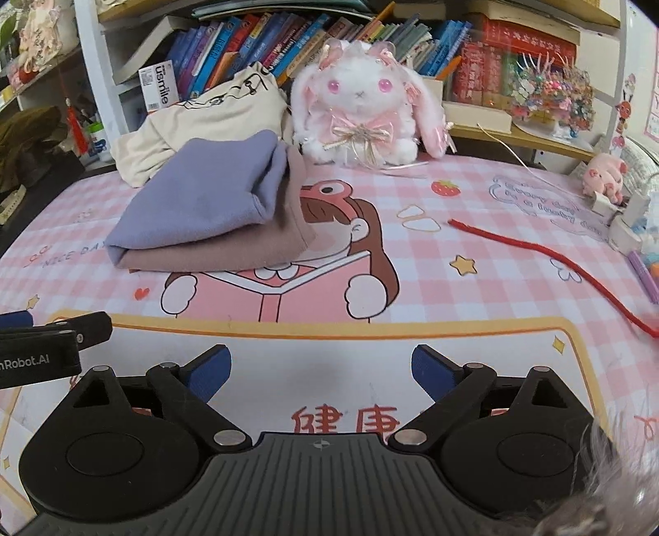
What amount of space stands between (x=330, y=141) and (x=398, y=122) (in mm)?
92

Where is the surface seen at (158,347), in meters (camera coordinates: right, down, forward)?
(-0.125, 0.058, 0.213)

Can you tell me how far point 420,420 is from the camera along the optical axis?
0.204 feet

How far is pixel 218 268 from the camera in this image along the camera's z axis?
0.860 feet

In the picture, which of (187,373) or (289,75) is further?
(289,75)

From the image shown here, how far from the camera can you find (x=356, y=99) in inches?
12.94

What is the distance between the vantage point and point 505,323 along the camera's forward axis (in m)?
0.205

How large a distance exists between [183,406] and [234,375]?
13.6cm

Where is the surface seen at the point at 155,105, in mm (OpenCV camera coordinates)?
(-293, -303, 437)

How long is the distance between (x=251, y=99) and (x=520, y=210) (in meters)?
0.420

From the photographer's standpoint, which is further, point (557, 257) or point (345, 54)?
point (345, 54)

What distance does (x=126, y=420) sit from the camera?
0.177ft

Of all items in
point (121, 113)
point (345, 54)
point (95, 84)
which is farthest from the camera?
point (121, 113)

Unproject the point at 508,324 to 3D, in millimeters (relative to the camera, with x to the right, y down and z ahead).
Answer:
(148, 39, 205)

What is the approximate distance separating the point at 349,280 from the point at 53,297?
0.338 meters

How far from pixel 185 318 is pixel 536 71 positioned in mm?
616

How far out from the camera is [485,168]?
15.28 inches

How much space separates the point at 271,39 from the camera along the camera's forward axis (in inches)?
15.69

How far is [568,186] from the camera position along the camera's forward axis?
35.7 cm

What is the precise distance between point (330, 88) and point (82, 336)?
14.19 inches

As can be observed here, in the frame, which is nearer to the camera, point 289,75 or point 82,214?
point 82,214

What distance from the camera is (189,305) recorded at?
9.55 inches

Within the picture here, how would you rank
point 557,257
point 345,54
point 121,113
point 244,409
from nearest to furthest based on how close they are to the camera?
point 244,409 < point 557,257 < point 345,54 < point 121,113
